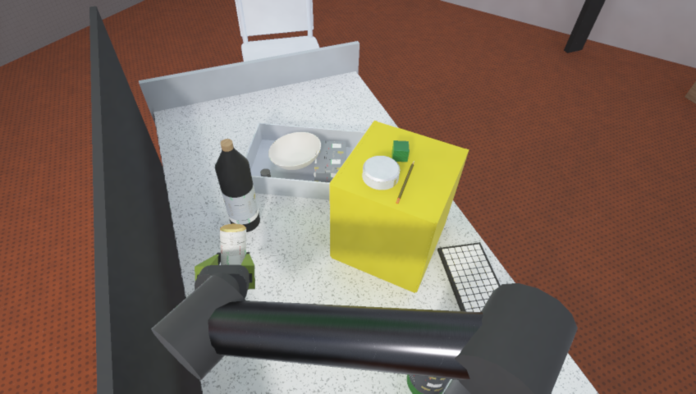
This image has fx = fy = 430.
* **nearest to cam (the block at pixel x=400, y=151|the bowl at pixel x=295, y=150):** The block.
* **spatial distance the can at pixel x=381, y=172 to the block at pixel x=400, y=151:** 89 millimeters.
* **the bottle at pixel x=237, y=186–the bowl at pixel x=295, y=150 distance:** 375 millimeters.
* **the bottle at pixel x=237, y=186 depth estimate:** 1114 millimeters.
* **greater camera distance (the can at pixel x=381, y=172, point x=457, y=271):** Point x=457, y=271.
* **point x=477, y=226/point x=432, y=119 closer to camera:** Point x=477, y=226.
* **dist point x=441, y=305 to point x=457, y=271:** 113 millimeters.
